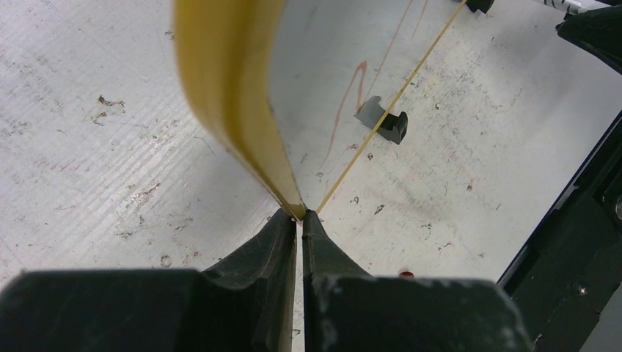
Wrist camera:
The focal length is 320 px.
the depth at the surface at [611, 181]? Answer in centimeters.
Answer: ~34.4 cm.
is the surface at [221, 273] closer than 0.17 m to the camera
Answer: Yes.
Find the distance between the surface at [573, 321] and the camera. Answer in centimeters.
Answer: ~35.4 cm.
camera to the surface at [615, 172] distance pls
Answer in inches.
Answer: ~13.6 in.
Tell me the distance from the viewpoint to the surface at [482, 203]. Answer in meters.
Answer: ~0.300 m.
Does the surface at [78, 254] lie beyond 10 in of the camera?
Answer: No.
